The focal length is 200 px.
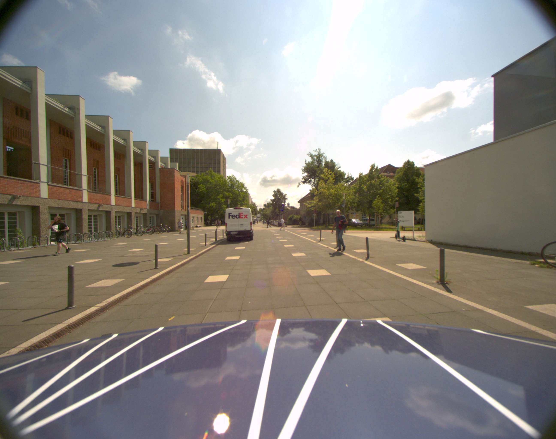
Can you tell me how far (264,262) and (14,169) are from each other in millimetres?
21530

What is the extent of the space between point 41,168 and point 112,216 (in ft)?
22.1

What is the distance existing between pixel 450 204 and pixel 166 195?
3038cm

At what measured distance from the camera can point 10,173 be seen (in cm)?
1478

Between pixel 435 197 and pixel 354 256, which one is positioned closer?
pixel 354 256

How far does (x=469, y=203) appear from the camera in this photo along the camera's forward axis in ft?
29.4

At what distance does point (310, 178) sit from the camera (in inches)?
1957

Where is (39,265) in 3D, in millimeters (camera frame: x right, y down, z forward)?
(-9392, 1702, 7664)

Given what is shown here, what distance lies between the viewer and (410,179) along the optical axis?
43081mm

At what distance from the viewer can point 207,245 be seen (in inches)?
535

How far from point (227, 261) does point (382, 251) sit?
6.97 m

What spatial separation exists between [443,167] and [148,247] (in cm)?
1770

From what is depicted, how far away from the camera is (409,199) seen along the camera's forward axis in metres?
44.0

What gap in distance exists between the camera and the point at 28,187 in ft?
39.2

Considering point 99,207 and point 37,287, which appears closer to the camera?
point 37,287

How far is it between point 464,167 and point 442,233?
339 centimetres

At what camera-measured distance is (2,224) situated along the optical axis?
1240cm

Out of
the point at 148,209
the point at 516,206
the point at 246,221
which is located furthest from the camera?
the point at 148,209

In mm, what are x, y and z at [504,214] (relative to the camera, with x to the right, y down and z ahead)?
(8848, -296, 7675)

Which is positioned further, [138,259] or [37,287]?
[138,259]

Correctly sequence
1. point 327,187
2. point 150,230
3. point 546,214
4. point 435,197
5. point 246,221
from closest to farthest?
point 546,214 → point 435,197 → point 246,221 → point 150,230 → point 327,187

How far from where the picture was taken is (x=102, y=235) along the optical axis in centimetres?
1813

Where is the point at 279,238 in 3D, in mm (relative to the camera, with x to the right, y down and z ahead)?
(73, 1474, 17443)
